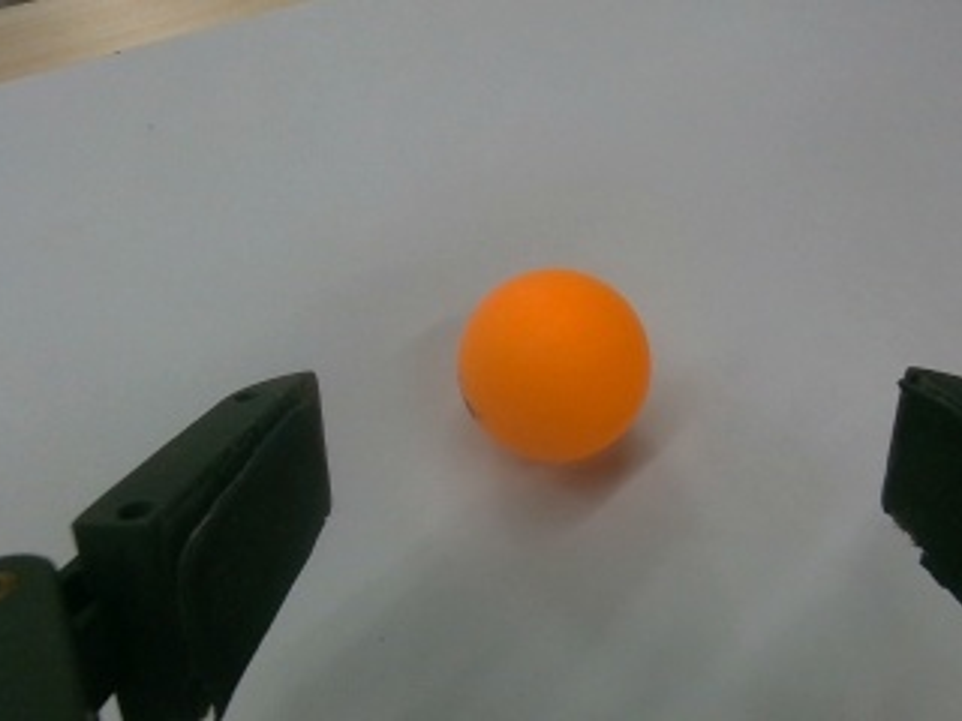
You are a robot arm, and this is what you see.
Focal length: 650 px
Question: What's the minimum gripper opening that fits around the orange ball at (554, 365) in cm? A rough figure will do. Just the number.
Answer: 4

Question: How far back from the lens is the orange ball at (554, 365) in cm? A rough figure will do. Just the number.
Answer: 12

